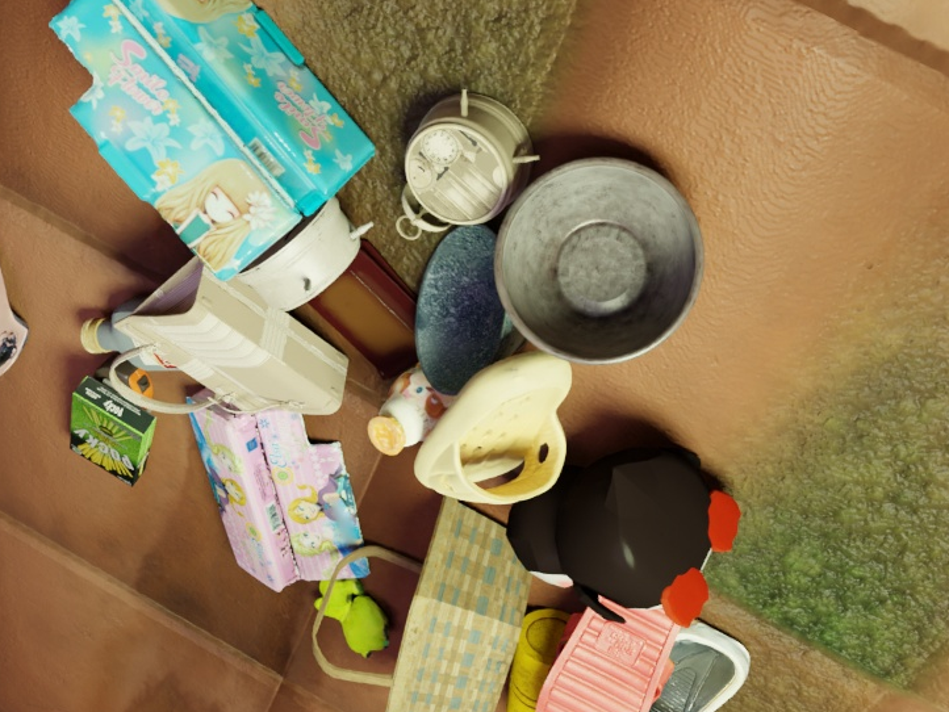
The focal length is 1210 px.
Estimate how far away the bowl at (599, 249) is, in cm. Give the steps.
Opposite edges: (493, 261), (704, 261)
Real span ≈ 15.2 cm
Span in the image = 704 - 493 = 211 px
Distance from the camera = focal length * real span / span in the image = 1210 * 15.2 / 211 = 87.2 cm
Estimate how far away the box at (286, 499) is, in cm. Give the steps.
Opposite edges: (226, 411), (280, 590)
Real span ≈ 18.9 cm
Span in the image = sqrt((280 - 226)^2 + (590 - 411)^2) = 187 px
Distance from the camera = focal length * real span / span in the image = 1210 * 18.9 / 187 = 122.3 cm
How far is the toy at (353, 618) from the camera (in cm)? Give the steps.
Opposite edges: (335, 581), (384, 648)
Real span ≈ 8.9 cm
Span in the image = sqrt((384 - 335)^2 + (648 - 581)^2) = 83 px
Distance from the camera = focal length * real span / span in the image = 1210 * 8.9 / 83 = 129.7 cm
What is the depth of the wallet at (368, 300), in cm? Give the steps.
Opposite edges: (333, 282), (416, 362)
Real span ≈ 10.0 cm
Span in the image = sqrt((416 - 333)^2 + (362 - 282)^2) = 115 px
Distance from the camera = focal length * real span / span in the image = 1210 * 10.0 / 115 = 105.2 cm
